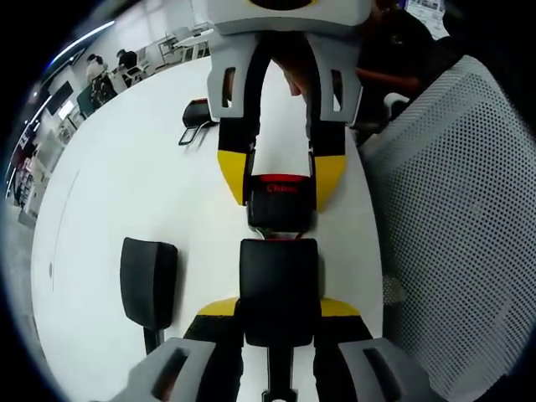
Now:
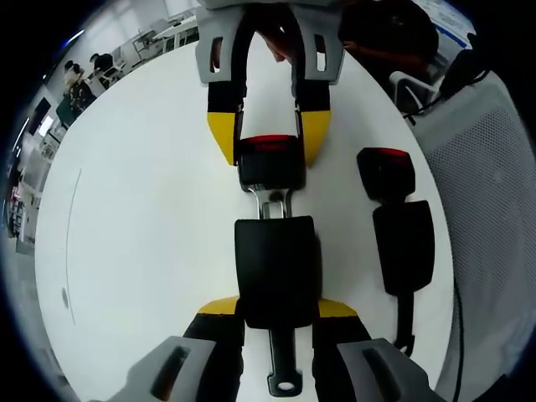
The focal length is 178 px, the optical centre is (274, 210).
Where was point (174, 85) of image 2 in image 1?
[151, 101]
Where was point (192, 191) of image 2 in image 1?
[124, 195]
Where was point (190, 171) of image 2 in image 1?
[128, 179]
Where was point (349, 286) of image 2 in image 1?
hidden
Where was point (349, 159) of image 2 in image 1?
hidden
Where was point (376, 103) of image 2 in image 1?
hidden
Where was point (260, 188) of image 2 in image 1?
moved
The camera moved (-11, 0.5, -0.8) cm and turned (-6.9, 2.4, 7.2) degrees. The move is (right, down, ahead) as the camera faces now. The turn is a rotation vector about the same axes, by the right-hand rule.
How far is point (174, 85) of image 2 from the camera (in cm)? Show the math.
Match in image 1: (151, 101)
Lens distortion: too large to triangulate
Depth by eye: about 20.7 cm
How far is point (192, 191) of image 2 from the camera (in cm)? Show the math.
Match in image 1: (124, 195)
Lens distortion: too large to triangulate
Depth by eye: about 15.3 cm
